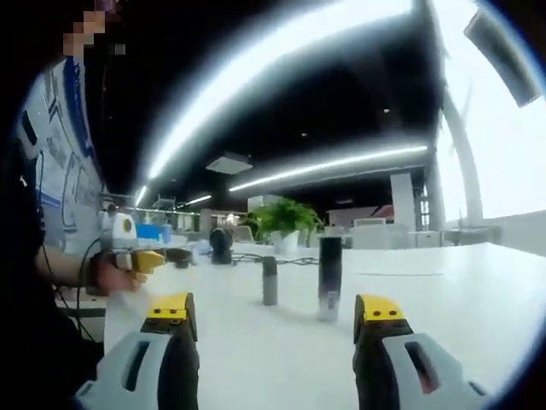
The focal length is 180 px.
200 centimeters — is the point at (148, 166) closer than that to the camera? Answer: No.
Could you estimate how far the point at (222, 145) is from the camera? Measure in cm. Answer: About 336.1 centimeters.
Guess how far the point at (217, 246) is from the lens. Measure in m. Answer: About 0.644 meters.
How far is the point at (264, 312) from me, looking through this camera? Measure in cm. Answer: About 25.2 centimeters.
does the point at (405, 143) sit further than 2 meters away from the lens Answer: Yes.
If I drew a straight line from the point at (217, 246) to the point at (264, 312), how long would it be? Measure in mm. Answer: About 448 millimeters.
